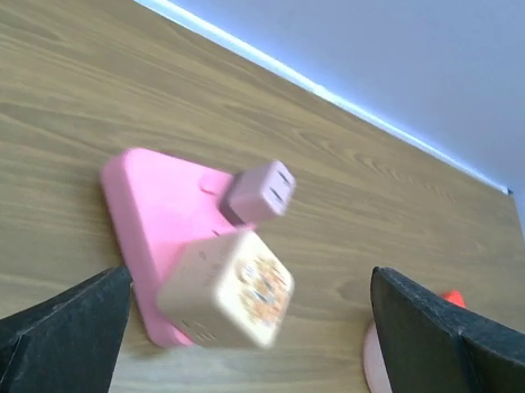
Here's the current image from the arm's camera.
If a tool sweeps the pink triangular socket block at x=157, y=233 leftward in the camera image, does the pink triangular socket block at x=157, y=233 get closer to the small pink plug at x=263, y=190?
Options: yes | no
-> no
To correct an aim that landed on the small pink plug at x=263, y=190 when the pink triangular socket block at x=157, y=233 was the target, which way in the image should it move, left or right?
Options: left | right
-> left
